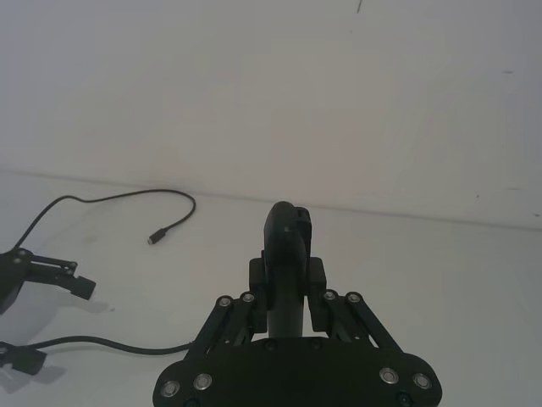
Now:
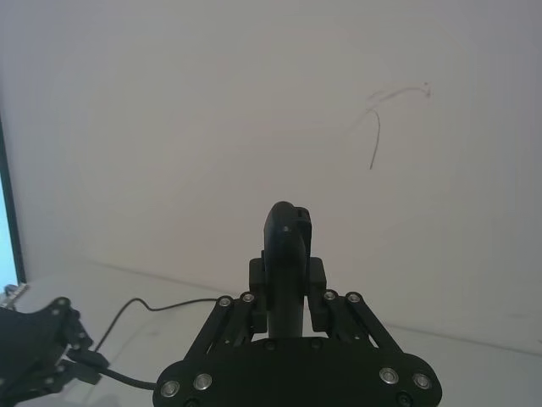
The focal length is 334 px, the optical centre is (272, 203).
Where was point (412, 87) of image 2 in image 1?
out of view
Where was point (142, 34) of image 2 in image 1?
out of view
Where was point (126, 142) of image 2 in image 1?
out of view
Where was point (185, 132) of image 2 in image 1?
out of view
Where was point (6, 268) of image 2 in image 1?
out of view
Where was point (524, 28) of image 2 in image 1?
out of view
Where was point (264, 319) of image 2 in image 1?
on the gripper
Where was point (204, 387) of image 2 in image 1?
on the gripper
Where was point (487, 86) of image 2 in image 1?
out of view
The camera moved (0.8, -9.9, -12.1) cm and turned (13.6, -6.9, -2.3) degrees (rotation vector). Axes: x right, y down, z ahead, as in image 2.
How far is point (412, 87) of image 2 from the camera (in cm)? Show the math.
Same point in image 1: out of view, so can't triangulate
Estimated depth ≈ 57.7 cm
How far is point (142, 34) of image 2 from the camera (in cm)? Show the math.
Same point in image 1: out of view, so can't triangulate
Estimated depth ≈ 71.0 cm
